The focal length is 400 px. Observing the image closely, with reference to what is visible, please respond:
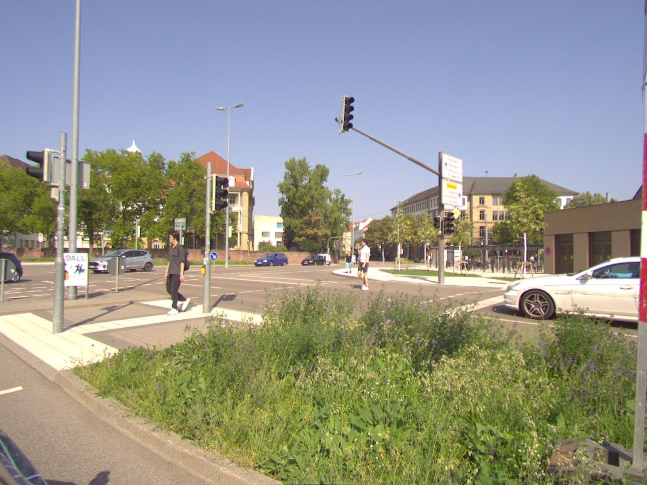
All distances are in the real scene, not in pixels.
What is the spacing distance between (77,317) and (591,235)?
29.3 m

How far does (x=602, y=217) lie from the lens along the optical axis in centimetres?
2558

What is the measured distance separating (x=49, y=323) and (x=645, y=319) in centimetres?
1154

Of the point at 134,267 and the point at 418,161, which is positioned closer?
the point at 418,161

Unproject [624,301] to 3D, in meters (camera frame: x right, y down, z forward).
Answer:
(5.77, 1.09, 7.78)

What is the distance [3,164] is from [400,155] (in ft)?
278

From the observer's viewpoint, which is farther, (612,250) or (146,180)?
(146,180)

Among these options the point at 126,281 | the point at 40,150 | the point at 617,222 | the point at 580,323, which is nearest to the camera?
the point at 40,150

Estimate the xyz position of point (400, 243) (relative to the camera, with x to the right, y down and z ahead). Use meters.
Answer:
(6.82, 0.06, 35.53)

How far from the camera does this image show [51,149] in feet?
23.1

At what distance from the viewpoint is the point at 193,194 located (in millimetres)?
71069

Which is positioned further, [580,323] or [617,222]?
[617,222]

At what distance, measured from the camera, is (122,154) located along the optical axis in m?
70.0

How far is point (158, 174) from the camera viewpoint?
70331 millimetres

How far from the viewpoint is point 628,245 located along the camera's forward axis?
23853mm

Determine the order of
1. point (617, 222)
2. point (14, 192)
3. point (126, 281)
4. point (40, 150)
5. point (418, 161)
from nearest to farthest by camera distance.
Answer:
point (40, 150) < point (418, 161) < point (126, 281) < point (617, 222) < point (14, 192)

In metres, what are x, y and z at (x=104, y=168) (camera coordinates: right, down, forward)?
(-36.42, -12.02, 66.66)

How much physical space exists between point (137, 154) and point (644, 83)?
7803cm

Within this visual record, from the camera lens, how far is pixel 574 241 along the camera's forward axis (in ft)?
91.2

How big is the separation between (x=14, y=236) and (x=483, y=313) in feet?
299

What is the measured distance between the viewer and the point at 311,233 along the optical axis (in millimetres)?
79680

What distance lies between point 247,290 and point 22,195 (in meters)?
68.8

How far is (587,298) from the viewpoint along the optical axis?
819 cm
